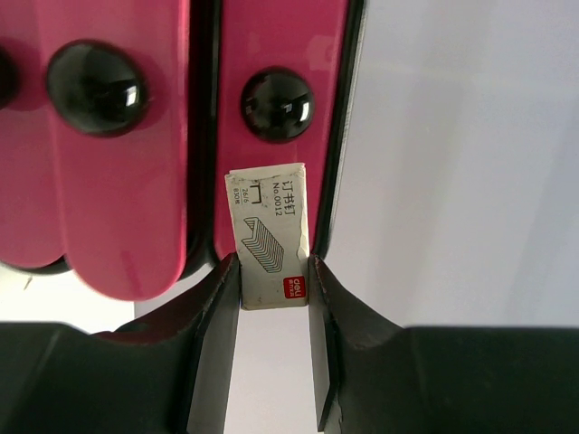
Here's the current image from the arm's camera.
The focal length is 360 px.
- the small white staple box at 270,227 physical width: 1.1 inches
- greater camera distance (the small white staple box at 270,227, the pink drawer at 262,155): The pink drawer
- the small white staple box at 270,227 overall length: 2.2 inches
